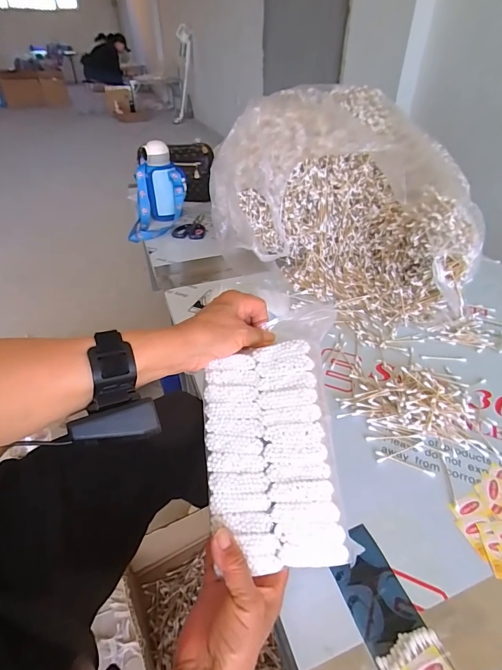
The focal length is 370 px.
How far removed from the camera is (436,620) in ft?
1.130

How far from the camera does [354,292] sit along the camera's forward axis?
0.768 metres

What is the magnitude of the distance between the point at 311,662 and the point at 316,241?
2.387 ft

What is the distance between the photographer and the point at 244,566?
291 mm

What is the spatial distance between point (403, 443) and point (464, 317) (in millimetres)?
324

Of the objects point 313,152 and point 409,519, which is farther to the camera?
point 313,152

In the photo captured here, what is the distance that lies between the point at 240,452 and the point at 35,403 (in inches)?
6.88

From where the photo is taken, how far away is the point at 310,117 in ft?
2.526

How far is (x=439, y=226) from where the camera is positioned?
2.153 ft

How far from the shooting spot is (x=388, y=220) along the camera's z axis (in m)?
0.814

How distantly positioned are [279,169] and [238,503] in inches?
27.60

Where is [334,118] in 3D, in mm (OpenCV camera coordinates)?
(182, -469, 797)

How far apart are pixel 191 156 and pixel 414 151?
0.658 meters

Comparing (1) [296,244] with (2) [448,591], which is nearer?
(2) [448,591]

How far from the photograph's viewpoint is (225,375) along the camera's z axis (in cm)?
36.9

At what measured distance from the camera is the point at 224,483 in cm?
33.2

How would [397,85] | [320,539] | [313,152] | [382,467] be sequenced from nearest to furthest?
[320,539] < [382,467] < [313,152] < [397,85]

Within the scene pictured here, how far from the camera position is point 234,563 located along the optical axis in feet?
0.954

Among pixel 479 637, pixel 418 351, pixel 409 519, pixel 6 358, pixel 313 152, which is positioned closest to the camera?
pixel 6 358

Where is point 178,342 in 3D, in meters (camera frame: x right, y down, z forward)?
(-0.066, 0.007, 0.333)

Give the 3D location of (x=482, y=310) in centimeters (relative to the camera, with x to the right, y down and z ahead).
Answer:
(45.9, -4.9, 72.7)

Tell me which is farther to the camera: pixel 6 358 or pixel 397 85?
pixel 397 85

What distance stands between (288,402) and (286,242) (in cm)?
56.3
